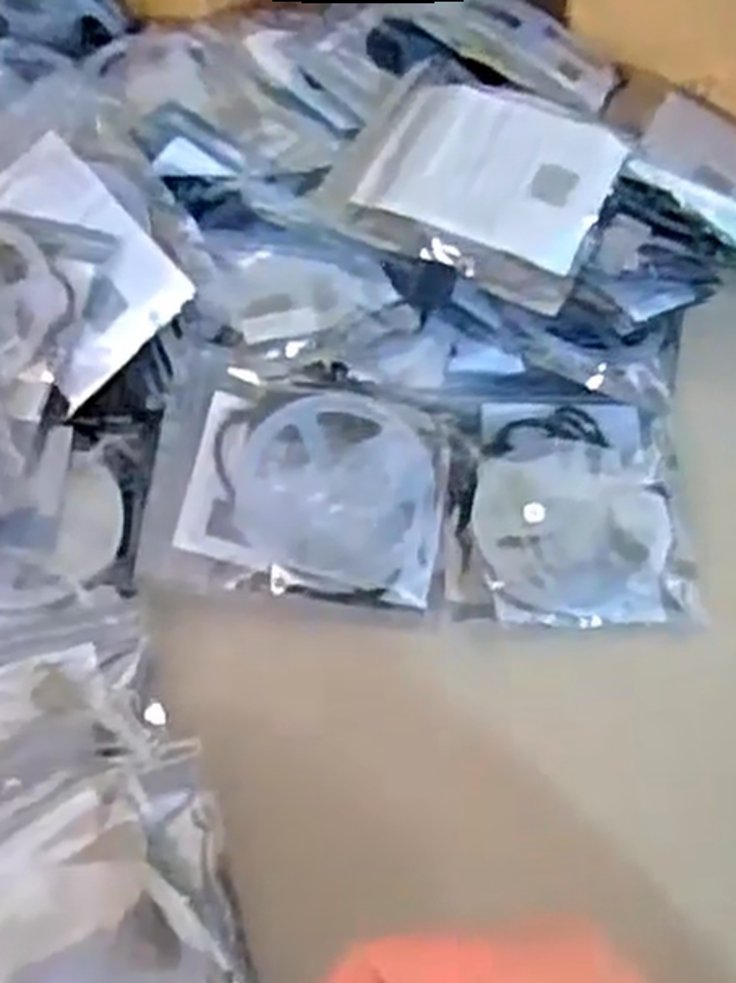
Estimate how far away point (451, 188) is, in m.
0.628
